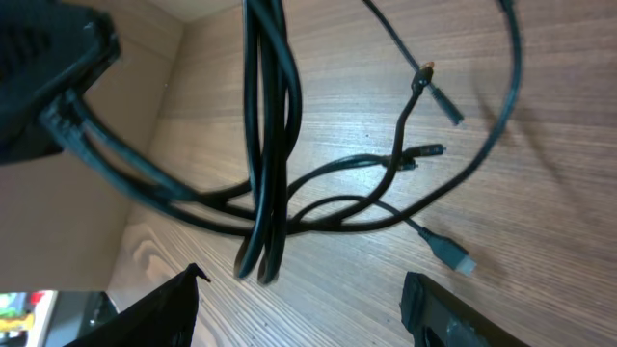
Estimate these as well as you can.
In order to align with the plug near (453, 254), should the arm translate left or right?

Right

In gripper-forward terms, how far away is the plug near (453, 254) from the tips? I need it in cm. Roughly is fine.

Roughly 16 cm

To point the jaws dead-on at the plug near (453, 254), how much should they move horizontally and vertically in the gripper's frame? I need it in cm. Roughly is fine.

Right by 14 cm; down by 12 cm

